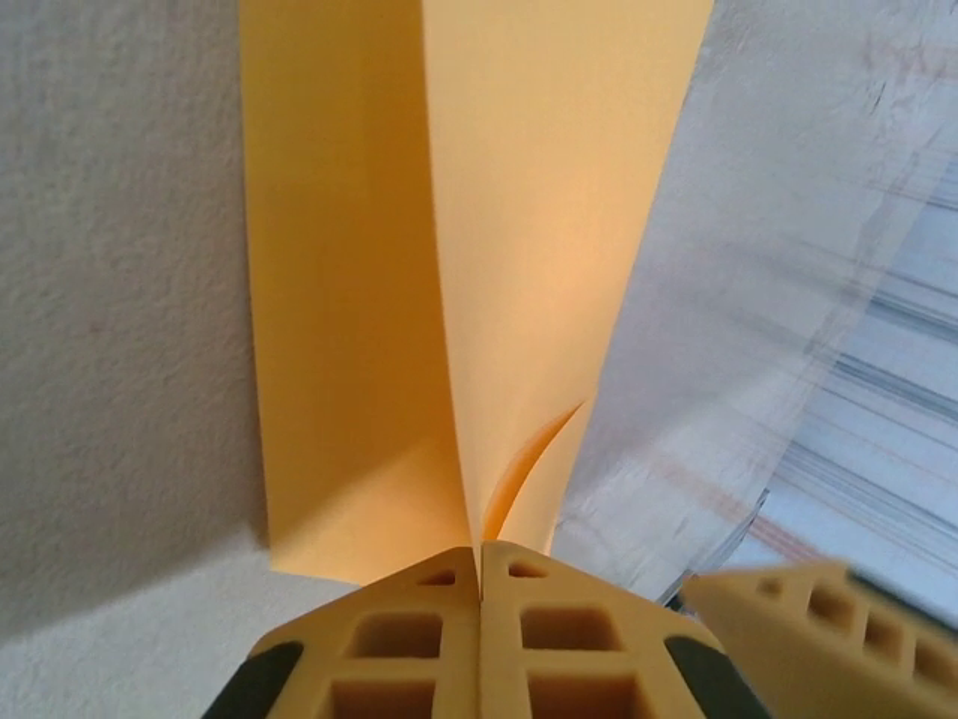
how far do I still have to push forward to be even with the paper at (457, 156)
0.8 in forward.
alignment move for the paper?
You'd go 0.1 in left and 2.4 in up.
